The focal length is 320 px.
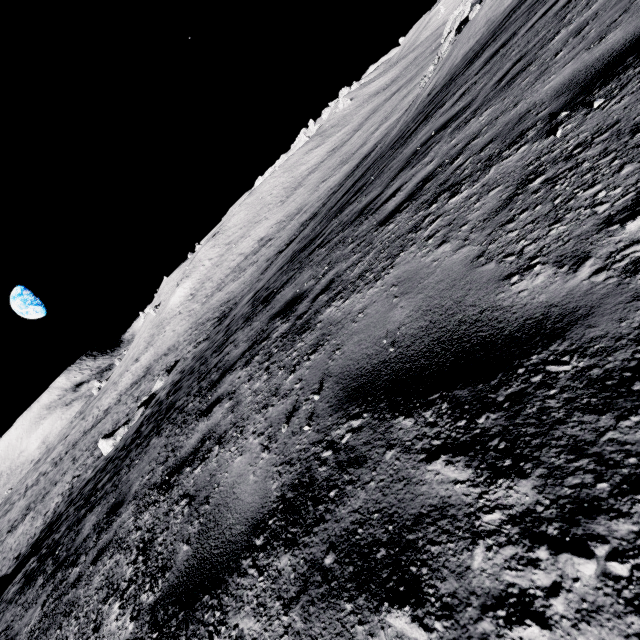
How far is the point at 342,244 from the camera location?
17.6 ft

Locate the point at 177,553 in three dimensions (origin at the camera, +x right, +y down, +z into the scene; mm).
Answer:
(-971, 1590, 2180)

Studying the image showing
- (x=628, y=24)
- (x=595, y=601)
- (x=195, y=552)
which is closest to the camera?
(x=595, y=601)

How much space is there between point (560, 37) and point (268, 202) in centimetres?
6942

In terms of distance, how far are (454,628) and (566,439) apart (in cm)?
54

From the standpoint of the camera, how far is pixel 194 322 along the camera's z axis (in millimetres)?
47844

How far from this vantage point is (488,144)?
299cm

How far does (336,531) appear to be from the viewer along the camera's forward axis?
123cm

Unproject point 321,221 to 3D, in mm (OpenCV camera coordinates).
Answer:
(64, -4172, 13555)

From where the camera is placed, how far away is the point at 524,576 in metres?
0.72

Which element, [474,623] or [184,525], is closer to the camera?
[474,623]

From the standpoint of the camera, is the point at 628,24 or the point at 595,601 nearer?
the point at 595,601

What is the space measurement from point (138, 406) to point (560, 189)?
34.5 metres

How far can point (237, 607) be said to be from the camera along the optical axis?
137cm

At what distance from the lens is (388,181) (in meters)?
6.14

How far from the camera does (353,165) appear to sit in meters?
36.5

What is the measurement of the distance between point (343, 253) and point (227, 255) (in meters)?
64.5

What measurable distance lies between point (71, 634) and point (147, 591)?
1.39 m

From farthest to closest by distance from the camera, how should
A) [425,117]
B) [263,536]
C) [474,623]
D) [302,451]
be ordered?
[425,117], [302,451], [263,536], [474,623]

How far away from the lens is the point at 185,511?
259 cm

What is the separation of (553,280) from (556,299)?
12cm

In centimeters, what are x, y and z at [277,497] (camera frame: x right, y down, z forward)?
(-23, 94, 170)

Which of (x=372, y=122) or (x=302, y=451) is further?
(x=372, y=122)
